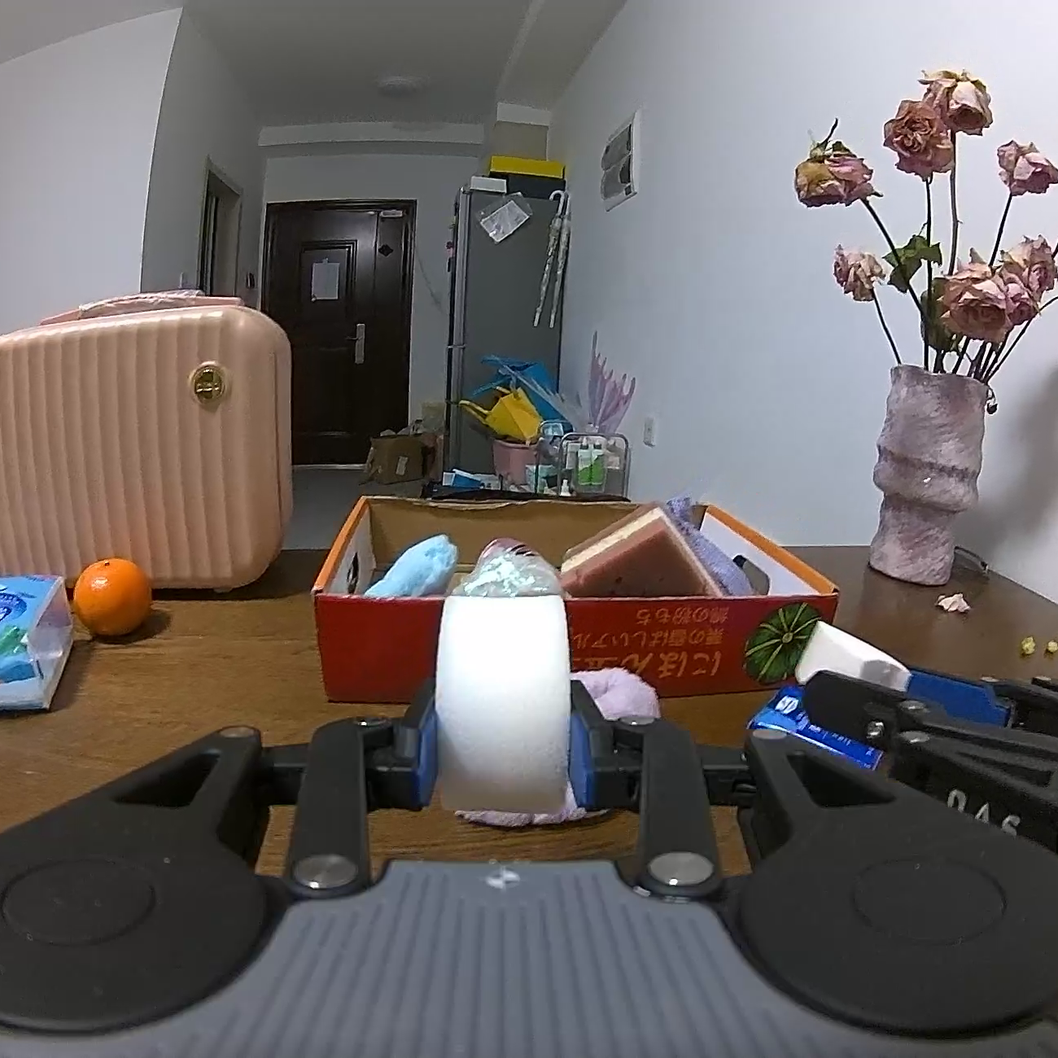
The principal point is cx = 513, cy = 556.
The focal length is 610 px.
so where's the white foam roll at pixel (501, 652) relative to the camera? x, y, z please, in centimetres, axes x right, y up, z forward.
Answer:
(-0.1, -2.4, 13.3)
